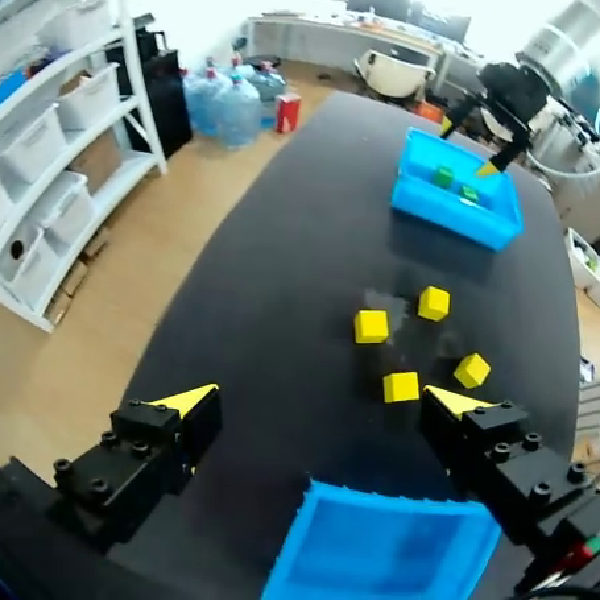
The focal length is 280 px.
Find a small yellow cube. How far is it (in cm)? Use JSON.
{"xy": [369, 322], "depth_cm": 30.5}
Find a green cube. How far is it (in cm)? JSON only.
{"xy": [443, 178], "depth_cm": 44.9}
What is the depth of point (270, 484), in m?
0.24
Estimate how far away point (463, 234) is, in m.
0.42
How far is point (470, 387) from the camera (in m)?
0.30
